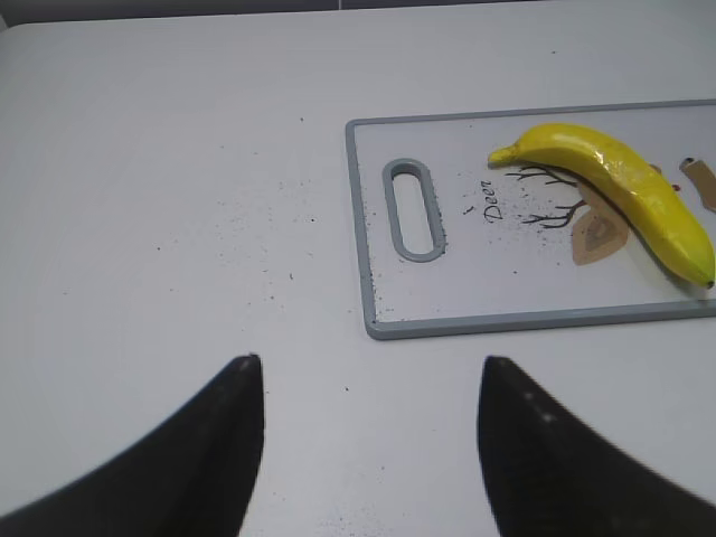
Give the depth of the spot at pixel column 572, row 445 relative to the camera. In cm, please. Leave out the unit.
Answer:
8.3
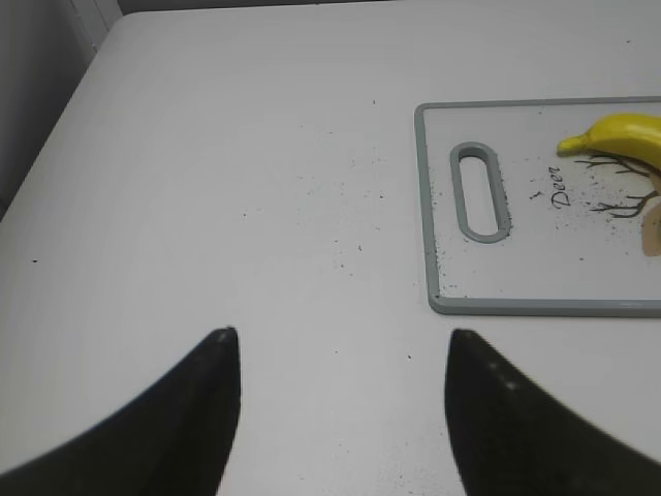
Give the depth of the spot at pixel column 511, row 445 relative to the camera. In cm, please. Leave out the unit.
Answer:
9.7
